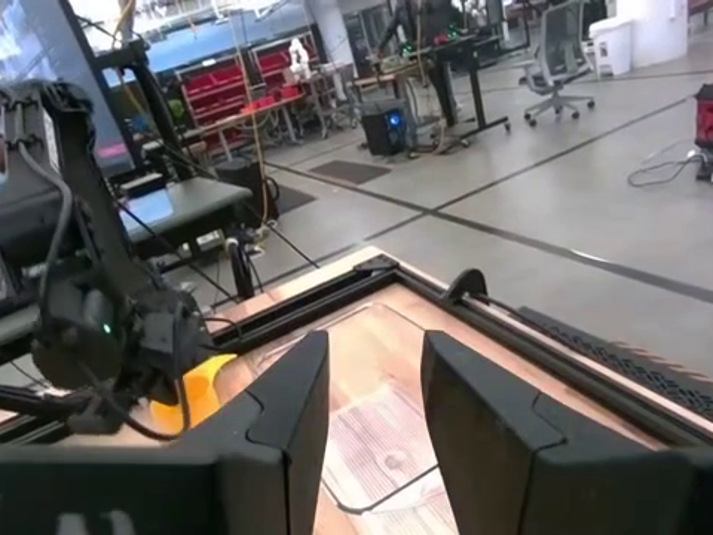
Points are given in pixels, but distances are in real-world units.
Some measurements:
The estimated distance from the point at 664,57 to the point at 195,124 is 5.07m.
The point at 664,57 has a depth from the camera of 5.32m.
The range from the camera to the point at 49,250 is 0.39m.
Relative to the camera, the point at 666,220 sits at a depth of 2.68m.
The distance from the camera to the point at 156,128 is 1.40m.
